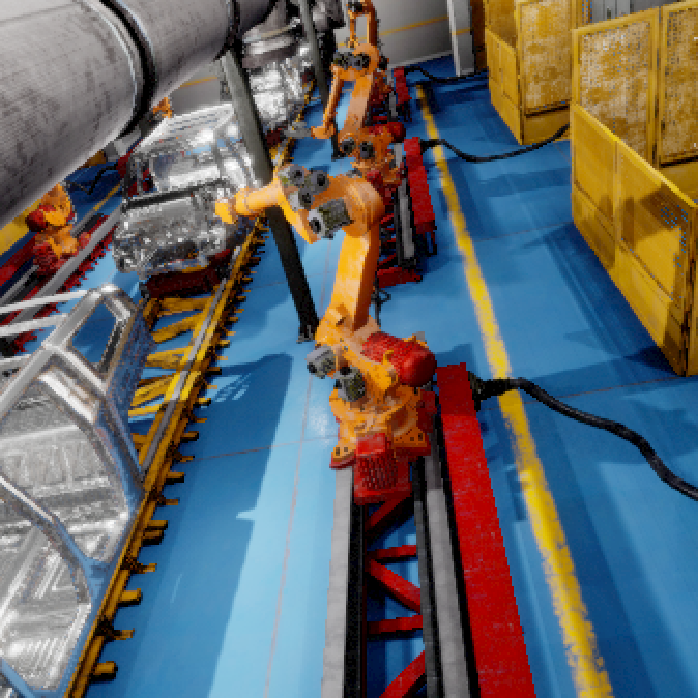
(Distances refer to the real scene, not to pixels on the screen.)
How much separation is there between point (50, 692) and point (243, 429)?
339cm

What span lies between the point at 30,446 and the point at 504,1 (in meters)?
14.1

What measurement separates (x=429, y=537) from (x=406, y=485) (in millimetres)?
475

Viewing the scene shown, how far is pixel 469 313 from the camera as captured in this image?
25.4 feet

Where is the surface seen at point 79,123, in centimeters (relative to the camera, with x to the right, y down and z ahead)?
(-77, -63, 206)

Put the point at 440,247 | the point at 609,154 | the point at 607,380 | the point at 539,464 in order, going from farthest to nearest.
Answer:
1. the point at 440,247
2. the point at 609,154
3. the point at 607,380
4. the point at 539,464

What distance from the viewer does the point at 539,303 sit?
7578mm

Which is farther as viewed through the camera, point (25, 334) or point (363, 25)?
point (363, 25)

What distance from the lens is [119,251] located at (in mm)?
9616

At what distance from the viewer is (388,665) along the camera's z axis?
3946 mm

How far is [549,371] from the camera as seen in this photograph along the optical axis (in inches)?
251

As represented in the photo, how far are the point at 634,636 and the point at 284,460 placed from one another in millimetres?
3393

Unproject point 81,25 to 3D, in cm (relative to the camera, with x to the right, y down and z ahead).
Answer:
(-83, -98, 227)

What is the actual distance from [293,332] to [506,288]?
264 cm

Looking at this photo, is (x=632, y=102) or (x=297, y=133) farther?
(x=297, y=133)

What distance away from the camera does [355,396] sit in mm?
5086

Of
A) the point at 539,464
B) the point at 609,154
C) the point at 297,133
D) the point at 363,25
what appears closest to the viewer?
the point at 539,464

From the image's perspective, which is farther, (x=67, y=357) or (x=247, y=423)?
(x=247, y=423)

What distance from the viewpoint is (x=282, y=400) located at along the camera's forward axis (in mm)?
7052

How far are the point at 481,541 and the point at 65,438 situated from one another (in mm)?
3518

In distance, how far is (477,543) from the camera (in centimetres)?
389

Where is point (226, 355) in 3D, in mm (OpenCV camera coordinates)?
(-1495, 131, 8283)

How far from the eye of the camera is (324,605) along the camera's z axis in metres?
4.49
